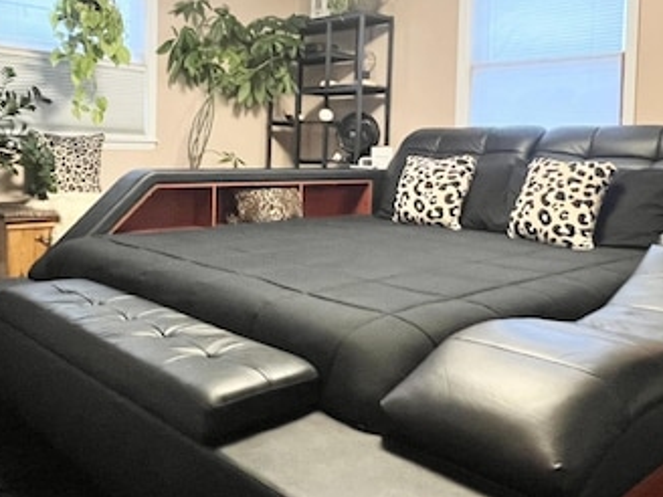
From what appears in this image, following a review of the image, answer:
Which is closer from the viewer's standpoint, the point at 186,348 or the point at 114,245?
the point at 186,348

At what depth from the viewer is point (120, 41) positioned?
400cm

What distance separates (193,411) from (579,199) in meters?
2.02

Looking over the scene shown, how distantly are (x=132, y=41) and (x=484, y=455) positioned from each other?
4.05 metres

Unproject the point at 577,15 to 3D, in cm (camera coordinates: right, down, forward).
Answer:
(141, -134, 360)

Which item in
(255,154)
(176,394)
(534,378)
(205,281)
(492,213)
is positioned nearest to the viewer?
(534,378)

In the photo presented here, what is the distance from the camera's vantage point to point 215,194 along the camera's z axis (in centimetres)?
349

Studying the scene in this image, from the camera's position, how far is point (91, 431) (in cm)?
165

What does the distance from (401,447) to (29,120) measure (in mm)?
3614

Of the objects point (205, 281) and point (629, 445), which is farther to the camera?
point (205, 281)

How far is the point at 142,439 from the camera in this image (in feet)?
4.78

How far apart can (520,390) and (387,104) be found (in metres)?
3.73

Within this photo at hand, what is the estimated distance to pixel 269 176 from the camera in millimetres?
3598

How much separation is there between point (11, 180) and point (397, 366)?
3354mm

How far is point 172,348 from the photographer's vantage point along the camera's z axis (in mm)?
1557

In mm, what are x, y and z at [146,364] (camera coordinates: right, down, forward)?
(-399, 245, 1489)

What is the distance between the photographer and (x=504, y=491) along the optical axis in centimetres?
109

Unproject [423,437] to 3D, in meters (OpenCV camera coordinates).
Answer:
(0.16, 0.33, 1.20)

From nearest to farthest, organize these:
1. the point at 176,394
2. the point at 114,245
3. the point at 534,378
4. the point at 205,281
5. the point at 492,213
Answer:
the point at 534,378, the point at 176,394, the point at 205,281, the point at 114,245, the point at 492,213

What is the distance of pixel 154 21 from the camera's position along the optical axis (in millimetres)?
4421

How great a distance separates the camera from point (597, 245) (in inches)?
108

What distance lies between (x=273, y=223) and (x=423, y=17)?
2.11m
